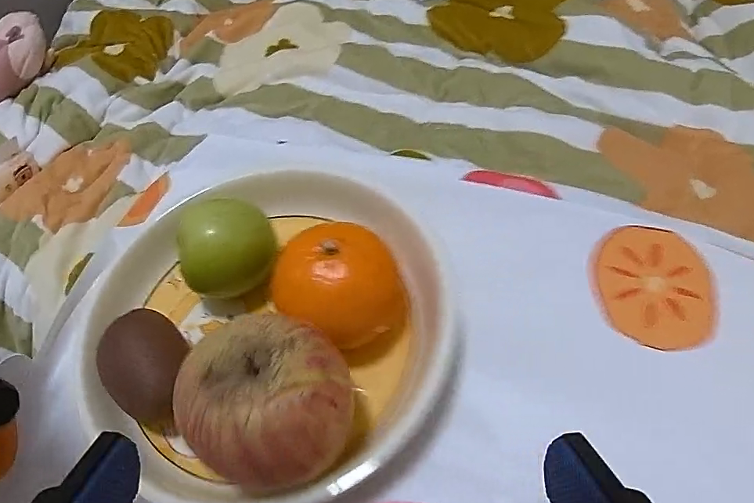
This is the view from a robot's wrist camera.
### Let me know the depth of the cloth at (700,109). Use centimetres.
50.0 cm

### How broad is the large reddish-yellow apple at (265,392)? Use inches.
2.6 in

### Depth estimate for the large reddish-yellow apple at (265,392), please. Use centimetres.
16.0 cm

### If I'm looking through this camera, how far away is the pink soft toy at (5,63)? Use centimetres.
71.1 cm

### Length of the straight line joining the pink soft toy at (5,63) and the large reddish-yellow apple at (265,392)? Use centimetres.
99.0 cm

